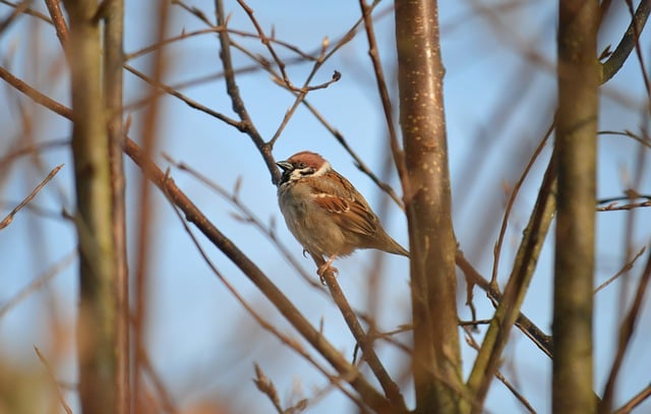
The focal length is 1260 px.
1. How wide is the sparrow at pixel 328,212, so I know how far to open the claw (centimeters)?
About 6.0 centimeters.
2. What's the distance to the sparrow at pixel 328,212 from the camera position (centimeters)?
About 97.2 centimeters.
